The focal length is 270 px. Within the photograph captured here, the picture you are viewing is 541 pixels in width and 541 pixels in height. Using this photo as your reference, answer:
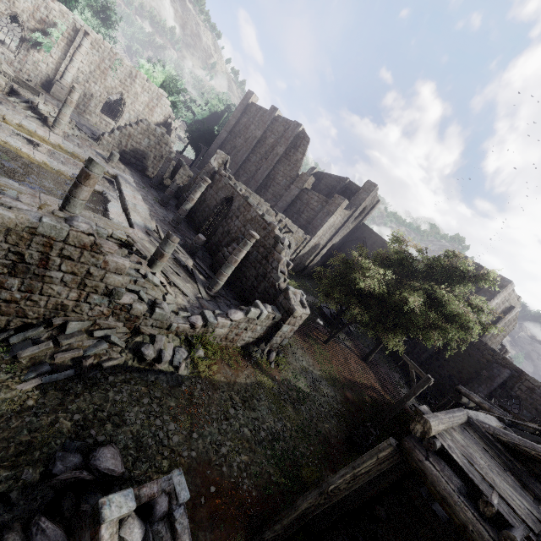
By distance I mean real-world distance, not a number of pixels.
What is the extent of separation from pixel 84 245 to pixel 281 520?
8.34 meters

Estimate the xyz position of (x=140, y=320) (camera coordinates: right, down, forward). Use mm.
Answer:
(-4355, 1688, 9078)

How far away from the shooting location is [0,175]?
10898 millimetres

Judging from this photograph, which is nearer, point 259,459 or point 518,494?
point 518,494

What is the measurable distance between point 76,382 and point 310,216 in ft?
86.0

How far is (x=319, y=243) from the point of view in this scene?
106ft

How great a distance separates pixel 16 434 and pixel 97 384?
1950 mm

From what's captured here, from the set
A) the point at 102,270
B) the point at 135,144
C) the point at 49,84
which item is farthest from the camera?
the point at 49,84

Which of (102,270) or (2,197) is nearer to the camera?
(2,197)

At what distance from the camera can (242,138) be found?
35.5 m

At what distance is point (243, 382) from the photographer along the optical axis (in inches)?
448

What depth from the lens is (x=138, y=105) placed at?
2925 cm

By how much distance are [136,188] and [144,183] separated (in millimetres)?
4372

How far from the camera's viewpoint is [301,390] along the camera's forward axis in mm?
13594

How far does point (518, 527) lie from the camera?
4.55 m

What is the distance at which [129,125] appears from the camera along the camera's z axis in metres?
22.1

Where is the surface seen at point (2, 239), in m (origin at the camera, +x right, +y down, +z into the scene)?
(-5.79, -0.67, 5.84)

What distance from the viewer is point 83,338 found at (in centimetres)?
782

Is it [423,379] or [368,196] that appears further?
[368,196]

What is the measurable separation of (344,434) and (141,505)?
11301 mm

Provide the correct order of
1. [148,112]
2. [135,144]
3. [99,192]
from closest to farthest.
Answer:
[99,192], [135,144], [148,112]

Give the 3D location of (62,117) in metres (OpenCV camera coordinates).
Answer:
(-13.50, -9.89, 17.53)

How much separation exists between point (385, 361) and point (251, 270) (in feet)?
61.0
